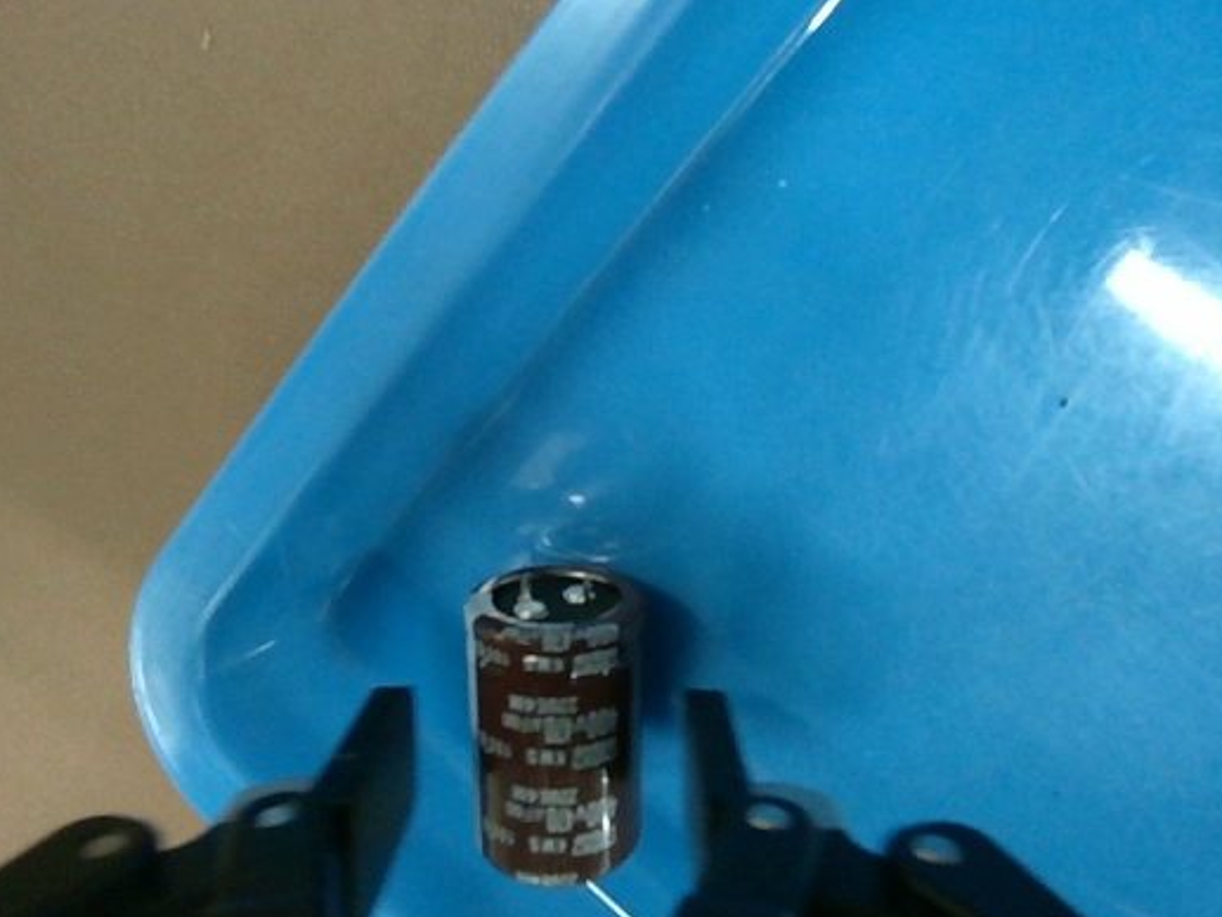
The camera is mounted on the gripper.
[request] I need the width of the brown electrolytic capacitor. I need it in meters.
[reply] 0.026
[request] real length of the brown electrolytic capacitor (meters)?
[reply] 0.052
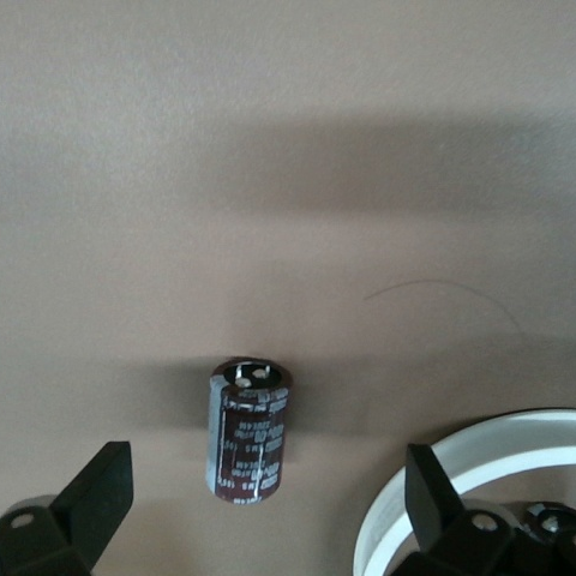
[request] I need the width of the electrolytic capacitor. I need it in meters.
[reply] 0.028
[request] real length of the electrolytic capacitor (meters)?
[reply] 0.054
